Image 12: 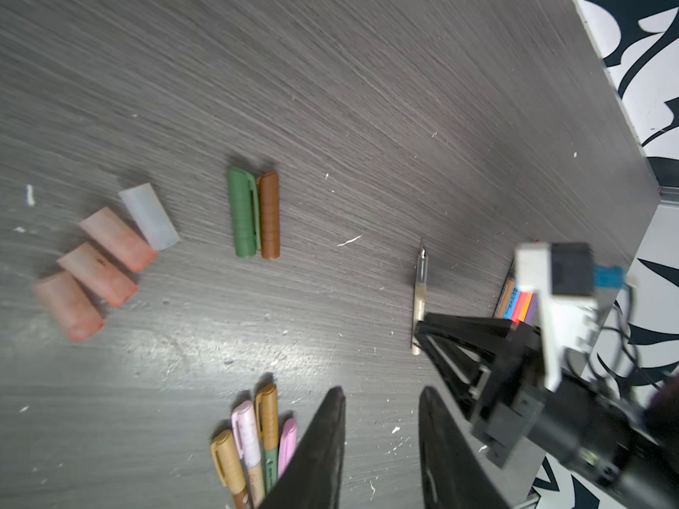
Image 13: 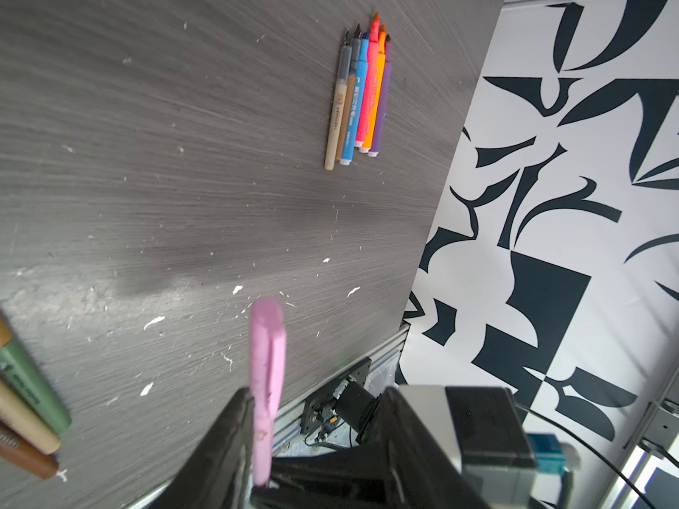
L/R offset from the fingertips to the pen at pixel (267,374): 1.8 cm left
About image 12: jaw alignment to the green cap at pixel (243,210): 9.0 cm left, then 2.1 cm up
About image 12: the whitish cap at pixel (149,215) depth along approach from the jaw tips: 9.3 cm
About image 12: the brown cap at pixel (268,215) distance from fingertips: 14.8 cm
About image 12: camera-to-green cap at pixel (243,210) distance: 19.1 cm
